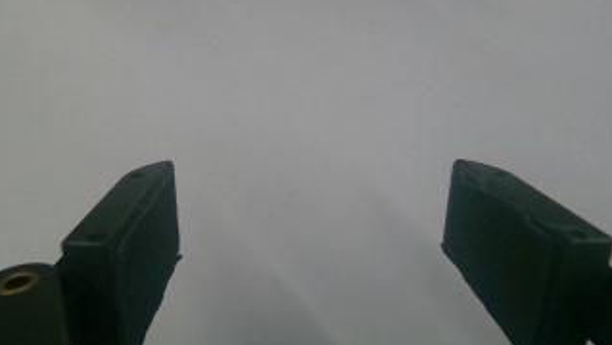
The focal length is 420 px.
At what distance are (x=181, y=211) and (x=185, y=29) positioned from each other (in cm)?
12.0

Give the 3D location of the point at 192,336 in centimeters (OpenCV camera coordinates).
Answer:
(-3.7, 5.3, 13.5)

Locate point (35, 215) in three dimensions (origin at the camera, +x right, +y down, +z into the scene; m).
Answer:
(-0.104, 0.017, 0.153)

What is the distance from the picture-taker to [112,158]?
172 millimetres

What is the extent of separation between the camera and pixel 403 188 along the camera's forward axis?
7.06 inches

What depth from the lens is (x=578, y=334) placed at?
0.075 m

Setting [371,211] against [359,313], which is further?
[371,211]

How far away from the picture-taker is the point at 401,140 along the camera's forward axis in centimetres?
19.6

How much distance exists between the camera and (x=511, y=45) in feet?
0.820

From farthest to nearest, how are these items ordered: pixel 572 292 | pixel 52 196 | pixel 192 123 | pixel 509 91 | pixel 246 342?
pixel 509 91, pixel 192 123, pixel 52 196, pixel 246 342, pixel 572 292

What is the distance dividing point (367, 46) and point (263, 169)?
0.105 metres

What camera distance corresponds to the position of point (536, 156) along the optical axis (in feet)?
0.650

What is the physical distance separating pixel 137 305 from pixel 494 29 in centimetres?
25.9

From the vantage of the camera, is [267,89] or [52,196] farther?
[267,89]

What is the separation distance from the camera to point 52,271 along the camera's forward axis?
0.064 m

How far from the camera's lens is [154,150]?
0.581ft

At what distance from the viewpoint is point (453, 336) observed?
5.71 inches

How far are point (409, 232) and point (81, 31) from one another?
201 millimetres

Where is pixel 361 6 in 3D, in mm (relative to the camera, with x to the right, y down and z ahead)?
(35, -104, 260)

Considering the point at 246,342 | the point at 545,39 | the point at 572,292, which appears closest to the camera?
the point at 572,292

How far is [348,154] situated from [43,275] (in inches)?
5.49

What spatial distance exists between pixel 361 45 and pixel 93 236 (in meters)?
0.200

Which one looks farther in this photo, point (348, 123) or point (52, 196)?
point (348, 123)
